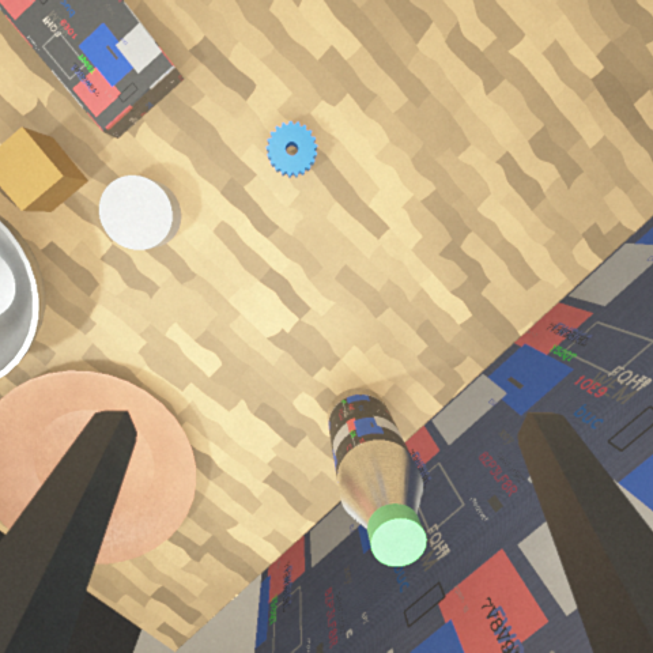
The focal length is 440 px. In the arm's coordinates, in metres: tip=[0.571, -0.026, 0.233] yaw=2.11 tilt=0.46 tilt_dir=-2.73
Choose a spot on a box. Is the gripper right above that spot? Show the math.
Box: at (97, 56)
Where the gripper would land: (301, 273)
Offset right in the picture ≈ -0.136 m
Offset up in the picture ≈ 0.151 m
Picture right, in the arm's axes = (cos(yaw), sin(yaw)) = (cos(2.11), sin(2.11)) = (-0.513, 0.858)
Picture up, in the arm's axes = (-sin(yaw), cos(yaw)) = (-0.858, -0.513)
Move = offset right * picture right + offset up * picture up = -0.136 * (-0.513, 0.858) + 0.151 * (-0.858, -0.513) = (-0.060, -0.194) m
Goal = tip + move = (0.571, -0.026) + (-0.060, -0.194) = (0.511, -0.220) m
Length of the move = sqrt((-0.060)^2 + (-0.194)^2) = 0.203 m
Lined up (within 0.02 m)? 0.203 >= 0.02, so no
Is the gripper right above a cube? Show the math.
Cube: at (34, 170)
Where the gripper would land: (301, 273)
Offset right in the picture ≈ -0.182 m
Offset up in the picture ≈ 0.078 m
Picture right, in the arm's axes = (cos(yaw), sin(yaw)) = (cos(2.11), sin(2.11)) = (-0.513, 0.858)
Picture up, in the arm's axes = (-sin(yaw), cos(yaw)) = (-0.858, -0.513)
Move = offset right * picture right + offset up * picture up = -0.182 * (-0.513, 0.858) + 0.078 * (-0.858, -0.513) = (0.026, -0.196) m
Goal = tip + move = (0.571, -0.026) + (0.026, -0.196) = (0.597, -0.222) m
Length of the move = sqrt(0.026^2 + (-0.196)^2) = 0.198 m
Lined up (within 0.02 m)? 0.198 >= 0.02, so no
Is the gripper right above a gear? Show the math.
Gear: at (291, 139)
Where the gripper would land: (301, 273)
Offset right in the picture ≈ -0.006 m
Offset up in the picture ≈ 0.100 m
Picture right, in the arm's axes = (cos(yaw), sin(yaw)) = (cos(2.11), sin(2.11)) = (-0.513, 0.858)
Picture up, in the arm's axes = (-sin(yaw), cos(yaw)) = (-0.858, -0.513)
Move = offset right * picture right + offset up * picture up = -0.006 * (-0.513, 0.858) + 0.100 * (-0.858, -0.513) = (-0.083, -0.056) m
Goal = tip + move = (0.571, -0.026) + (-0.083, -0.056) = (0.488, -0.082) m
Length of the move = sqrt((-0.083)^2 + (-0.056)^2) = 0.100 m
Lined up (within 0.02 m)? 0.100 >= 0.02, so no
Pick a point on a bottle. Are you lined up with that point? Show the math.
Bottle: at (377, 475)
Where the gripper would land: (301, 273)
Offset right in the picture ≈ 0.042 m
Offset up in the picture ≈ -0.108 m
Picture right, in the arm's axes = (cos(yaw), sin(yaw)) = (cos(2.11), sin(2.11)) = (-0.513, 0.858)
Picture up, in the arm's axes = (-sin(yaw), cos(yaw)) = (-0.858, -0.513)
Move = offset right * picture right + offset up * picture up = 0.042 * (-0.513, 0.858) + (-0.108) * (-0.858, -0.513) = (0.071, 0.091) m
Goal = tip + move = (0.571, -0.026) + (0.071, 0.091) = (0.642, 0.065) m
Length of the move = sqrt(0.071^2 + 0.091^2) = 0.115 m
Lined up (within 0.02 m)? 0.115 >= 0.02, so no
